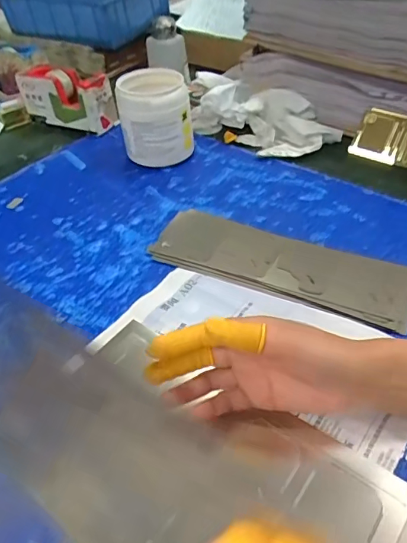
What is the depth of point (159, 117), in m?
0.591
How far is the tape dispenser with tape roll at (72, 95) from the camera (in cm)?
73.2
